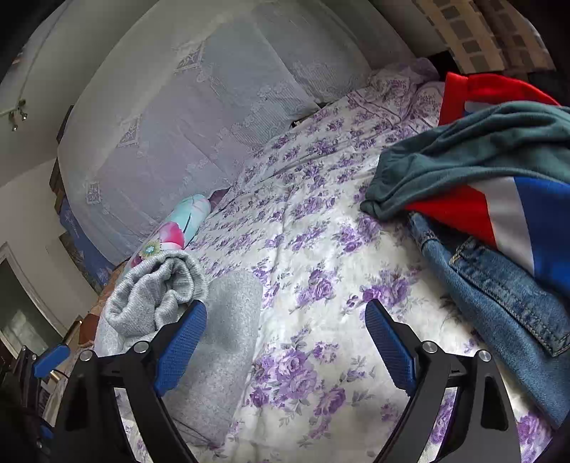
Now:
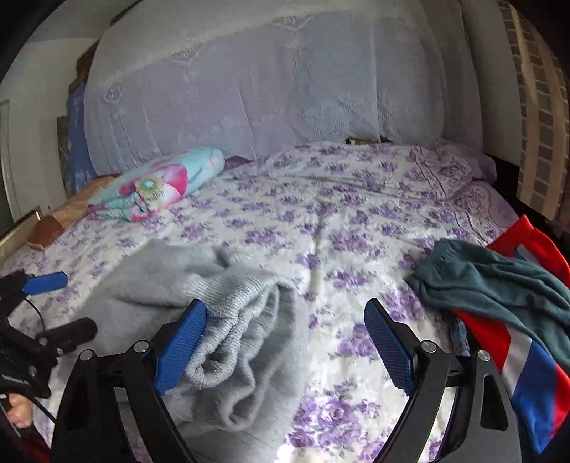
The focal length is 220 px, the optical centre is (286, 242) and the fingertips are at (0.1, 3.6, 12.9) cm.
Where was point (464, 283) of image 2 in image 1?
[409, 175]
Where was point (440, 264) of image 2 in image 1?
[385, 174]
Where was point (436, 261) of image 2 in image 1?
[381, 174]
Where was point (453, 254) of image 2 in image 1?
[397, 158]
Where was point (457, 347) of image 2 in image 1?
[418, 243]
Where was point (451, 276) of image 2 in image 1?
[397, 177]
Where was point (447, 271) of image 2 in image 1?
[392, 176]
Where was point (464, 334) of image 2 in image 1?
[421, 225]
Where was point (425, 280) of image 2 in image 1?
[375, 197]
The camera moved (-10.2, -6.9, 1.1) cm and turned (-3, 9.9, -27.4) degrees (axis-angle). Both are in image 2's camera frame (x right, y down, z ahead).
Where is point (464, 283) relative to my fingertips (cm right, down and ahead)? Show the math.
Same point in image 1: (409, 175)
Lens distortion: too large to triangulate
Depth ≈ 19.4 cm
Right of the camera ≈ 21.1 cm
Down from the camera ≈ 4.8 cm
Offset = (right, down, depth) - fingertips = (21.1, 4.8, 19.4) - (0.1, 3.6, 12.9) = (21.0, 1.2, 6.5) cm
Would the fingertips close on that exact spot? no
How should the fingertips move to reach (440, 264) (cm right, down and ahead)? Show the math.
Same point in image 1: (385, 174)
Lens distortion: too large to triangulate
Depth ≈ 23.9 cm
Right of the camera ≈ 20.6 cm
Down from the camera ≈ 2.9 cm
Offset = (right, down, depth) - fingertips = (20.6, 2.9, 23.9) - (0.1, 3.6, 12.9) = (20.5, -0.7, 11.0) cm
Would the fingertips close on that exact spot? no
